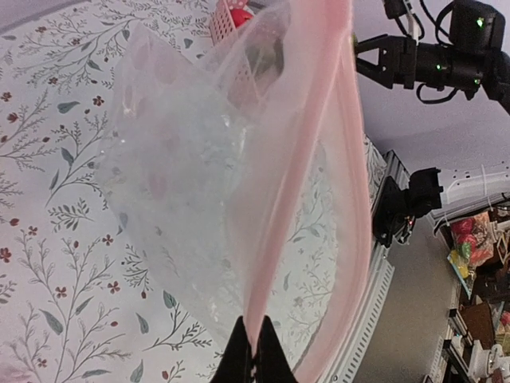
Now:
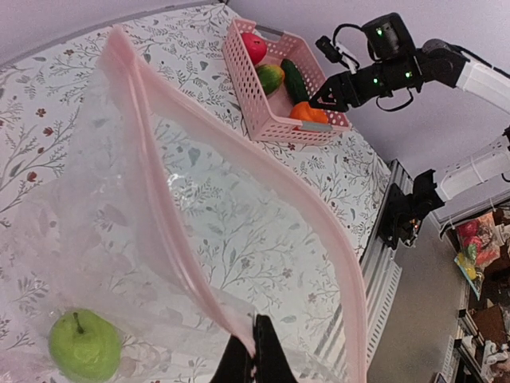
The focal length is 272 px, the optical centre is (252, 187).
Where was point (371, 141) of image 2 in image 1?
[367, 130]
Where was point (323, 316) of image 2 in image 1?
[309, 321]
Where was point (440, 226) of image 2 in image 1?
[434, 222]
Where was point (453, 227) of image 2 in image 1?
[447, 223]
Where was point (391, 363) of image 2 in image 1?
[379, 367]
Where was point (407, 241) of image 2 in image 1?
[401, 238]
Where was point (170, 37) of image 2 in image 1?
[152, 12]
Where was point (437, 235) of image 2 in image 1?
[431, 232]
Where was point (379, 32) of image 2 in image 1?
moved
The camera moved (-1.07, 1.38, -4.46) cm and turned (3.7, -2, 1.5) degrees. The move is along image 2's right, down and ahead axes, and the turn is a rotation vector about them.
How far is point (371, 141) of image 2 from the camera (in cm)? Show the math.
Match in image 1: (367, 130)
Lens distortion: too large to triangulate
Depth ~ 76.8 cm
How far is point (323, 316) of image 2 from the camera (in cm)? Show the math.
Match in image 1: (309, 321)
Lens distortion: too large to triangulate
Depth ~ 40.6 cm
